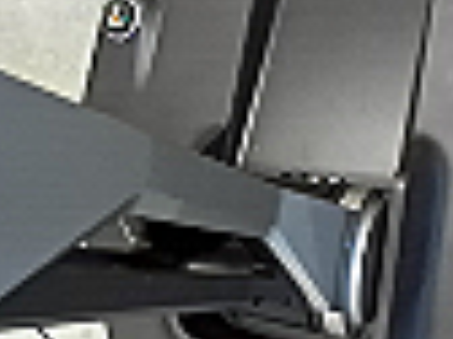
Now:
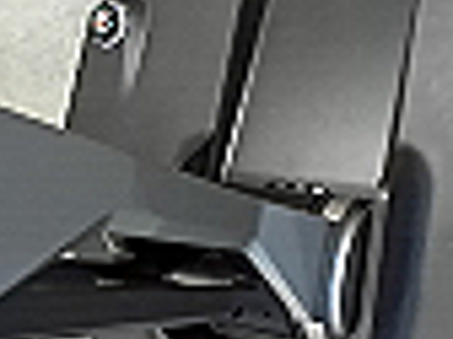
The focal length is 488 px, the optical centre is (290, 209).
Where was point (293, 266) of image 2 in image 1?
[313, 255]
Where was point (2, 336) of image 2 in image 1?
[32, 315]
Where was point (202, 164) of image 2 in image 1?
[218, 151]
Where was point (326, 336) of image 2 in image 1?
[343, 325]
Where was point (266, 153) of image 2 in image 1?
[282, 143]
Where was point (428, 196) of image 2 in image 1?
[445, 186]
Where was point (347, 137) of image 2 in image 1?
[363, 127]
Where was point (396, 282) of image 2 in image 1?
[413, 272]
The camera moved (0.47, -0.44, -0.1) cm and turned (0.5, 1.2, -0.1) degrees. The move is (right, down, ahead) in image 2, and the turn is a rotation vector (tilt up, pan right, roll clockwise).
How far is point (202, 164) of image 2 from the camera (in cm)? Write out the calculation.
In image 1: (218, 151)
Lens distortion: small
Without the rotation = (218, 151) rotated by (-0.5, -1.2, 0.1) degrees = (208, 155)
Disparity in y = 155 - 164 = -9 px, too small to triangulate
Estimated depth ≈ 51.3 cm
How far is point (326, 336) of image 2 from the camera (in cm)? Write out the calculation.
In image 1: (343, 325)
Lens distortion: small
Without the rotation = (343, 325) rotated by (-0.5, -1.2, 0.1) degrees = (333, 329)
Disparity in x = 333 - 326 = 7 px, too small to triangulate
Estimated depth ≈ 35.0 cm
